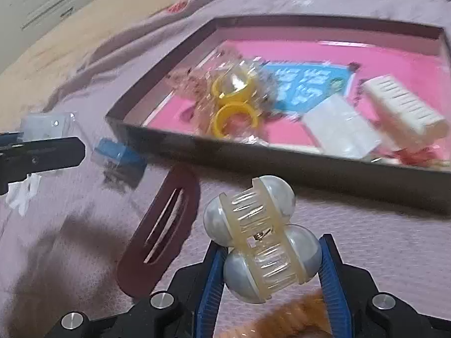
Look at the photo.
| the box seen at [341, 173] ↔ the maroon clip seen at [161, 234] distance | 13.2 cm |
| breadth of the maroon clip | 3.4 cm |
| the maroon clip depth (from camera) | 20.5 cm |
